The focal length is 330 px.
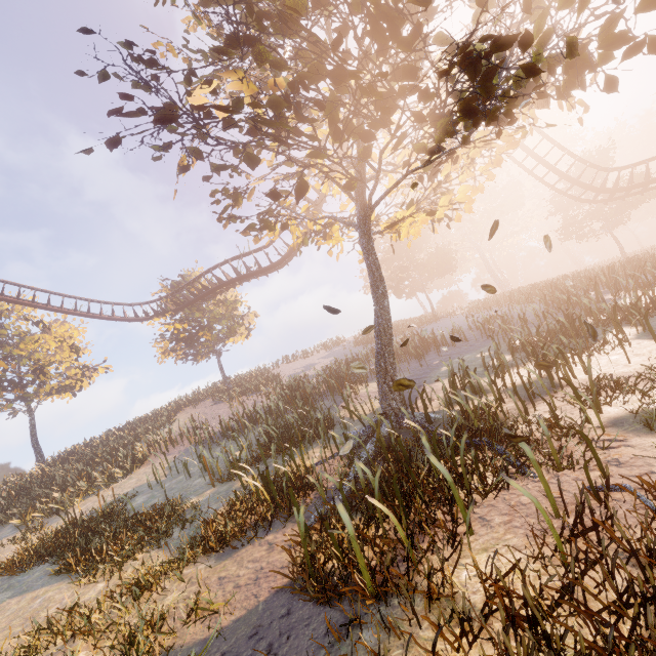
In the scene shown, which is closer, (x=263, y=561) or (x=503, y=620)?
(x=503, y=620)

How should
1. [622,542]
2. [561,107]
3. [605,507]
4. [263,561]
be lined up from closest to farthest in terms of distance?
[622,542] → [605,507] → [263,561] → [561,107]

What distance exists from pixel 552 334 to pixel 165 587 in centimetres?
1256

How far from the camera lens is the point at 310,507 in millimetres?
6426

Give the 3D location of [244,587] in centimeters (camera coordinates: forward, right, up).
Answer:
(473, -120, -375)

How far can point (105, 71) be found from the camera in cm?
614

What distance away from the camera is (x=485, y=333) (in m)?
15.7

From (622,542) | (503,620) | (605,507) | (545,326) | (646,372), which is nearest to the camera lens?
(503,620)

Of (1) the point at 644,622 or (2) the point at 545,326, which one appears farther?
(2) the point at 545,326

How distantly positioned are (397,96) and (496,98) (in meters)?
2.08

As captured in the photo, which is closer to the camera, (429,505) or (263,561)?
(429,505)

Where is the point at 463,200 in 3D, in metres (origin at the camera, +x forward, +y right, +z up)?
(11.09, 4.59, 4.31)

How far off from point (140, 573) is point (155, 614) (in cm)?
173

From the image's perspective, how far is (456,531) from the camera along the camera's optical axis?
4.04 m

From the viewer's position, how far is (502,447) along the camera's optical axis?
5441 millimetres

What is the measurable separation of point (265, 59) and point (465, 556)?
784cm

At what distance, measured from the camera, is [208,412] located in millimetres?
25000

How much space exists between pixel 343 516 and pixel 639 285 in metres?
16.4

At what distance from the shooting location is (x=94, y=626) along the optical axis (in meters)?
5.19

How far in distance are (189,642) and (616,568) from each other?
186 inches

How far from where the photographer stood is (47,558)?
28.2 feet

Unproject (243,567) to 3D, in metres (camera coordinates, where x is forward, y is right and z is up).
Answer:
(5.26, -1.36, -3.84)

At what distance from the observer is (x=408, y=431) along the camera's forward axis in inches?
335
